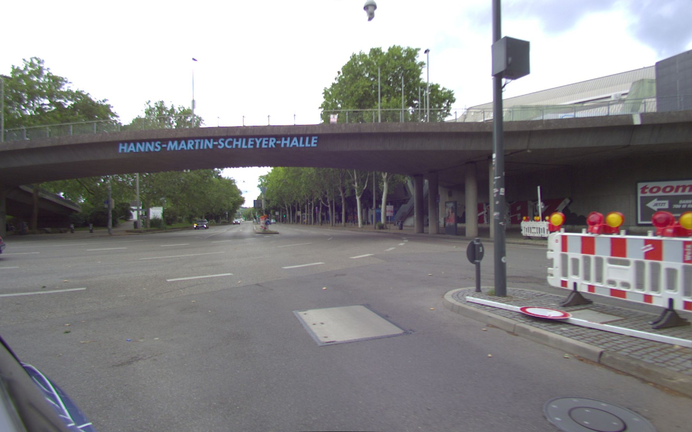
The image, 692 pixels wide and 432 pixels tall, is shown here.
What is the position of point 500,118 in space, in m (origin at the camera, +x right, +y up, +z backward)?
(2.58, 1.51, -5.80)

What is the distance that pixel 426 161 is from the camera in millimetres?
26287

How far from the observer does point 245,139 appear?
72.3 ft

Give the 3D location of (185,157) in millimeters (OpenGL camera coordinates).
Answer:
(-10621, 3813, -24688)

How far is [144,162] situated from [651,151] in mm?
33826

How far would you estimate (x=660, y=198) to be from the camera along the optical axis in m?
22.3

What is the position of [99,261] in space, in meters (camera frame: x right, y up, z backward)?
(-6.97, -1.32, -10.39)

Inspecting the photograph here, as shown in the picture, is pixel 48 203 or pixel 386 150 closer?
pixel 386 150

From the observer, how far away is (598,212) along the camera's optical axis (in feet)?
82.7

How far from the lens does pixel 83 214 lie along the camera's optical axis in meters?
52.2

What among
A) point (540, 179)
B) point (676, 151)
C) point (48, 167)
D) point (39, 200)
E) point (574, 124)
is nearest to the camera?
point (574, 124)

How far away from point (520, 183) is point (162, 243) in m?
28.9

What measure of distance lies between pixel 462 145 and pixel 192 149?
1670cm

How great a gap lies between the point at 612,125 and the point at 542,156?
497 centimetres

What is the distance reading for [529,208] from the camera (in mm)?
31071

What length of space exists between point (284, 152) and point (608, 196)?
22.1m

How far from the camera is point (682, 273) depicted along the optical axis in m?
8.25

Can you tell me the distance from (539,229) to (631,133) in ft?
22.1

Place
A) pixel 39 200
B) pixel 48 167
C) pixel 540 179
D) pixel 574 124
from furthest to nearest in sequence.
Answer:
1. pixel 39 200
2. pixel 540 179
3. pixel 48 167
4. pixel 574 124

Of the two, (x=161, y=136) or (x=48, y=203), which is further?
(x=48, y=203)

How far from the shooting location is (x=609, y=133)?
1955 centimetres

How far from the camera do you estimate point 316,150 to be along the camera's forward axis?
889 inches

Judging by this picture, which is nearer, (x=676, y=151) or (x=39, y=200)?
(x=676, y=151)
